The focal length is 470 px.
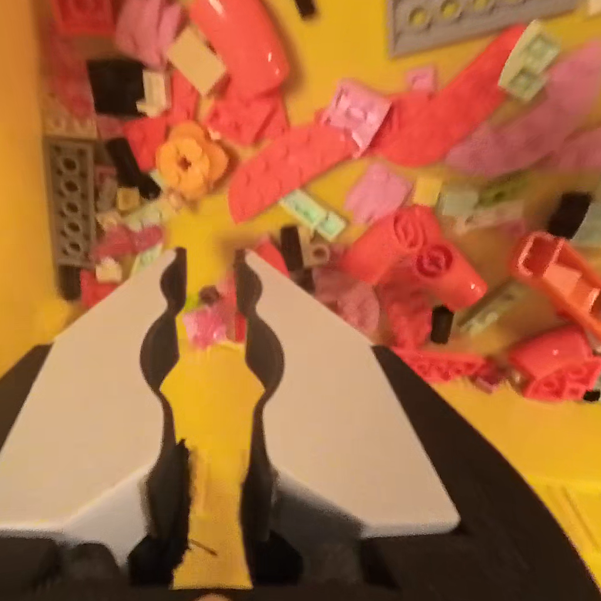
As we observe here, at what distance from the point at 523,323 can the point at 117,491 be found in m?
0.189

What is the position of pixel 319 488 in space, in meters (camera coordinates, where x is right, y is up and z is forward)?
(0.002, -0.027, 0.070)

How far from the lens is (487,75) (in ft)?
0.467

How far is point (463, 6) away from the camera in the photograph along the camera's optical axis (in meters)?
0.135

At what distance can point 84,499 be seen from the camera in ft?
0.203

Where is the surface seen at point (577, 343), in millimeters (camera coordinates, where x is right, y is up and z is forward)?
(105, -17, 208)

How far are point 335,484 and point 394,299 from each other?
0.130 m

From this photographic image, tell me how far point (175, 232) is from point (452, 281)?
0.324 ft

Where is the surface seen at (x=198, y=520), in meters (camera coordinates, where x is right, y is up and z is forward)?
(-0.034, -0.071, 0.148)

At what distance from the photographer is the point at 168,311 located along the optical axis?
4.00 inches

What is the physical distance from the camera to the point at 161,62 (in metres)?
0.131

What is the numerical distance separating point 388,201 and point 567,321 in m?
0.101

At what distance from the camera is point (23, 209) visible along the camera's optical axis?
0.137 m

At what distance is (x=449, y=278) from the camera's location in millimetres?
173

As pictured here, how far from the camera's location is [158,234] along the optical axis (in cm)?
16.3

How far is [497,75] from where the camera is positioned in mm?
145
